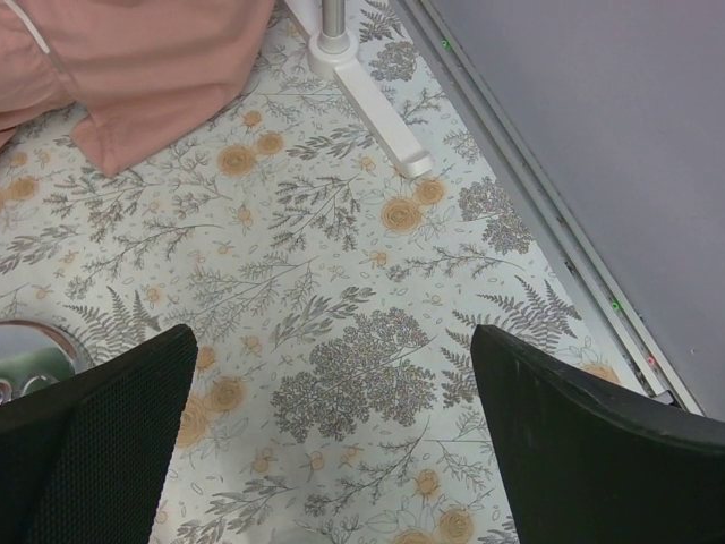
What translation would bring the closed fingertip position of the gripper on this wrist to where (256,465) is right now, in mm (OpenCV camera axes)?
(-81, 142, 256)

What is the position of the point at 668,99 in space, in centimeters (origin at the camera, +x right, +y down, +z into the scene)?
(24.3, -13.7, 40.0)

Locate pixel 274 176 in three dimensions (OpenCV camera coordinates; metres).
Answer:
(-0.092, -0.099, 0.506)

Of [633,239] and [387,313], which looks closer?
[387,313]

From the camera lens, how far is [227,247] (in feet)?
1.558

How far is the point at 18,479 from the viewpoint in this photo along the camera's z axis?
6.5cm

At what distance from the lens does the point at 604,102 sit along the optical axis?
0.462 m

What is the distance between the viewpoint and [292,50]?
569 mm

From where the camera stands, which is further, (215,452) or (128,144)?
(128,144)

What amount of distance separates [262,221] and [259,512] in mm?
265

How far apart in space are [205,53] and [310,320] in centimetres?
27.3

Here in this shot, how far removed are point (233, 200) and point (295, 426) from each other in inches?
9.13

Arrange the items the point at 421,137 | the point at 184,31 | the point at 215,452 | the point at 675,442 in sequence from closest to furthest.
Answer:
the point at 675,442 → the point at 215,452 → the point at 184,31 → the point at 421,137

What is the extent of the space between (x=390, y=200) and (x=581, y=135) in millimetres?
202

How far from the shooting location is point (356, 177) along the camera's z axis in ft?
1.674

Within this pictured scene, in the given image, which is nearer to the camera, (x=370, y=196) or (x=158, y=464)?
(x=158, y=464)

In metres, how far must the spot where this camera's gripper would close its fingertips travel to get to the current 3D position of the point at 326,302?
0.312

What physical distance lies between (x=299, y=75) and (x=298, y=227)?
0.193m

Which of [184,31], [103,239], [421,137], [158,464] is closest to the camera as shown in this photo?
[158,464]

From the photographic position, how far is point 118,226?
1.565ft

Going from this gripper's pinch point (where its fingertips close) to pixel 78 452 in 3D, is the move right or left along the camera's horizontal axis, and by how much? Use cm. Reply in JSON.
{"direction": "left", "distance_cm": 4.0}

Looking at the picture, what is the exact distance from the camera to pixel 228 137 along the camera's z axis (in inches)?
20.52

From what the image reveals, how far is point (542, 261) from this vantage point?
1.589 ft

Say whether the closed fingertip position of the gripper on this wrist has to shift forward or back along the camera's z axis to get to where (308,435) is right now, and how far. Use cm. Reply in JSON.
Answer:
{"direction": "forward", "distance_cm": 26.7}

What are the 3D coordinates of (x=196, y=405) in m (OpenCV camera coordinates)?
(-0.146, 0.116, 0.419)

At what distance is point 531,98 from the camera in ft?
1.810

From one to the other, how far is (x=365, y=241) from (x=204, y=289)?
6.36 inches
